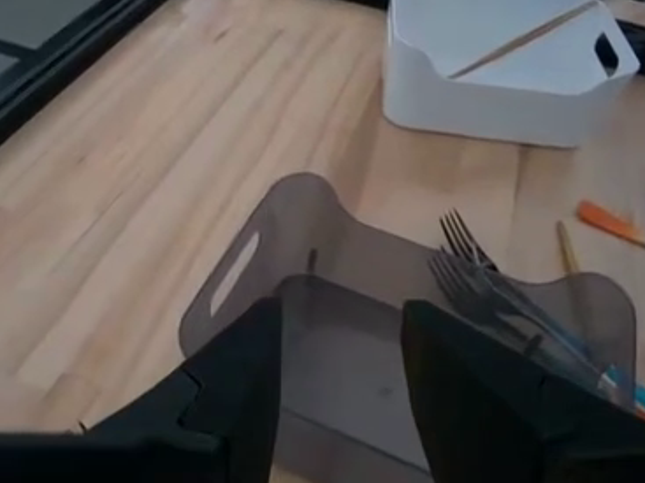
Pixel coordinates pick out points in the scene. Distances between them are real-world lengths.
distance from the point at (614, 150) to the point at (217, 369)? Roughly is fine. Answer: 52 centimeters
What's the distance between the point at (461, 276) and the point at (109, 262)? Roughly is fine. Answer: 24 centimeters
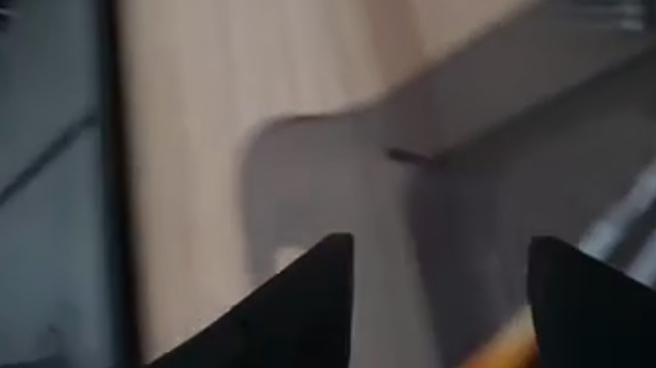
distance from the point at (221, 246) to the point at (314, 229)? Roughly is fine. Answer: 16 centimeters
What's the distance between the point at (60, 270) and the point at (655, 353)? Roughly is fine. Answer: 305 centimeters
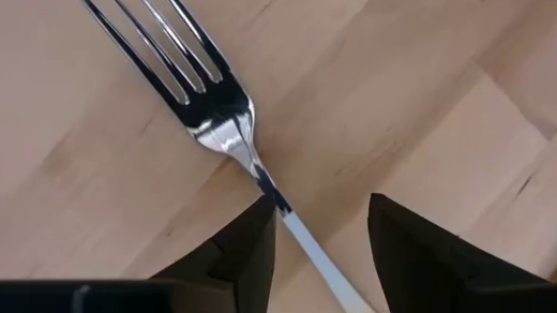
distance from the point at (317, 183) to the point at (344, 253)? Roughly is fine. Answer: 3 centimeters
What's the distance between the point at (304, 167) and the point at (541, 183)? Roughly is fine. Answer: 10 centimeters
